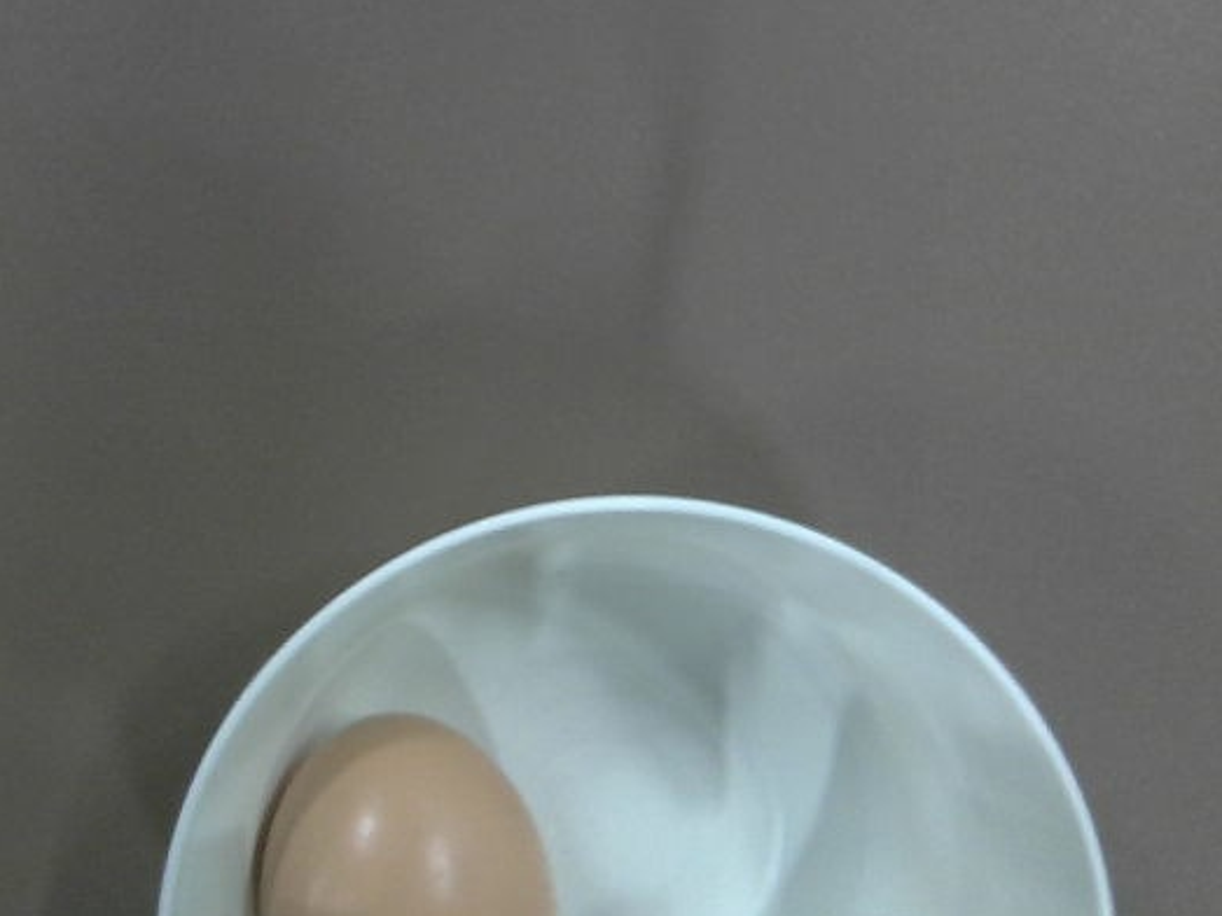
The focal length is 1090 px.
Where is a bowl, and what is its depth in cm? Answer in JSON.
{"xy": [744, 727], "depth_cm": 17.8}
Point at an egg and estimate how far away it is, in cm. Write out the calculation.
Pixel: (396, 826)
Edges: (269, 820), (531, 820)
Size in pixels = 531 − 269 = 262 px
True size ≈ 3.7 cm
Distance = focal length × true size ÷ size in pixels = 1090 × 3.7 ÷ 262 = 15.4 cm
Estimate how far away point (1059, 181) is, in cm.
18.0
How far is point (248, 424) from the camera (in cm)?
18.2
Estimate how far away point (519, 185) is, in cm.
18.1
